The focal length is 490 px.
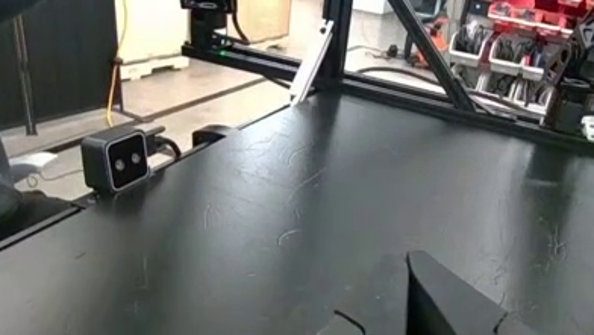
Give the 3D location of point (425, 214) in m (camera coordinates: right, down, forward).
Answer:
(0.120, 0.044, 0.449)

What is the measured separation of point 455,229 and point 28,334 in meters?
0.33

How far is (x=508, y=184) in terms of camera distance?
528mm

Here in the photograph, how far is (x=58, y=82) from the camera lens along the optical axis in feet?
8.32

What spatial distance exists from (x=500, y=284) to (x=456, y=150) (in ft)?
0.90

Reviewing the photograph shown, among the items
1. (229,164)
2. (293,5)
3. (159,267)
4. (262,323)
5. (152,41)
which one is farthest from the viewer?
(293,5)

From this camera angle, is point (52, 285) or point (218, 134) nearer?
point (52, 285)

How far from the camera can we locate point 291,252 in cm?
38.1

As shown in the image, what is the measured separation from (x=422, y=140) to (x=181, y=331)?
0.42 m

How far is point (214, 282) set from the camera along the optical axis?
0.34 meters

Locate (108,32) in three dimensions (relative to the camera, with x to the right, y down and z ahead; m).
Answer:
(-0.961, -0.693, 2.679)

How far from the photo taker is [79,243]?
373mm

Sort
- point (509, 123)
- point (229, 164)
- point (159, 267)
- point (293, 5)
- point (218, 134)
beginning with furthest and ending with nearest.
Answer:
point (293, 5), point (509, 123), point (218, 134), point (229, 164), point (159, 267)

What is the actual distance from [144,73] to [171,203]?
2839 millimetres

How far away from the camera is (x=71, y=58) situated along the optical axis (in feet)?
8.39

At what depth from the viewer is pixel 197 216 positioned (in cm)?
41.9

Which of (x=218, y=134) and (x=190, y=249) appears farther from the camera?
(x=218, y=134)

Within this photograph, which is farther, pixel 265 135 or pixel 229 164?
pixel 265 135

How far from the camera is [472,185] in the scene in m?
0.52

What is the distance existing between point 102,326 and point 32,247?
0.10m

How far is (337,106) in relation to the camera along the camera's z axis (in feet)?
2.36

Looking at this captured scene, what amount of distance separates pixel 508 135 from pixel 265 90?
2702mm

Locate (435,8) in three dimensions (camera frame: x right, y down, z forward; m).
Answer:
(1.124, -1.284, 3.902)
